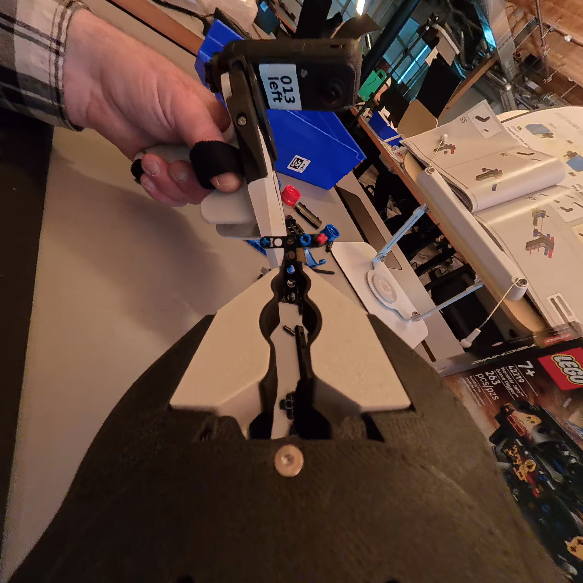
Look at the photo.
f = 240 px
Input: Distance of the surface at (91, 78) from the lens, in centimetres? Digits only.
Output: 17
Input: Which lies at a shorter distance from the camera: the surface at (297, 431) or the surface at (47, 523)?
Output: surface at (47, 523)
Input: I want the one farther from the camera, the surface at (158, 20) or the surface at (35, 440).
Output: surface at (158, 20)
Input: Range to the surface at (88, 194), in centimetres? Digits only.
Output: 22
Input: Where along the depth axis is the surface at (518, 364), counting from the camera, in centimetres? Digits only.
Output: 23
